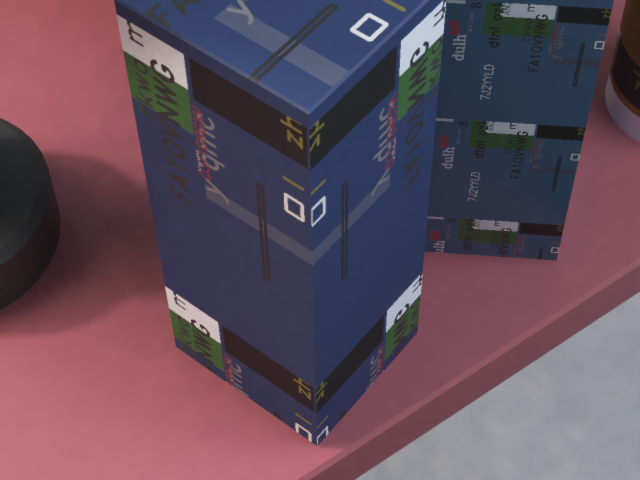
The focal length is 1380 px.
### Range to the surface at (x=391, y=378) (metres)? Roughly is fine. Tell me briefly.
Around 0.56 m.

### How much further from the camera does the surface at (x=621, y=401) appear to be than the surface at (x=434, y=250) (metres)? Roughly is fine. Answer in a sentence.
The surface at (x=621, y=401) is farther by 1.01 m.

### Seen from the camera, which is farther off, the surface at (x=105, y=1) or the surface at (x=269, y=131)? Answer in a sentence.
The more distant is the surface at (x=105, y=1).

